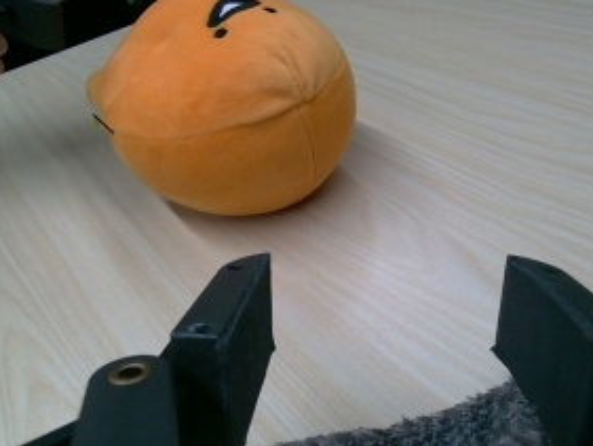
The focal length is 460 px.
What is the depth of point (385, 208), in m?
0.252
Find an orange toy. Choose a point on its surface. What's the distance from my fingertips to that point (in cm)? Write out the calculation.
Where the fingertips would meet: at (377, 280), depth: about 11.2 cm
Orange toy: at (222, 87), depth: about 19.5 cm
Forward = object depth - fingertip depth = 19.5 - 11.2 = 8.3 cm
Right of the fingertips: about -5.9 cm
Down from the fingertips: about -7.7 cm
Straight-line distance = sqrt(forward^2 + right^2 + down^2) = sqrt(8.3^2 + (-5.9)^2 + (-7.7)^2) = 12.8 cm
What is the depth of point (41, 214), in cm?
29.3
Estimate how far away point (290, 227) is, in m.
0.252
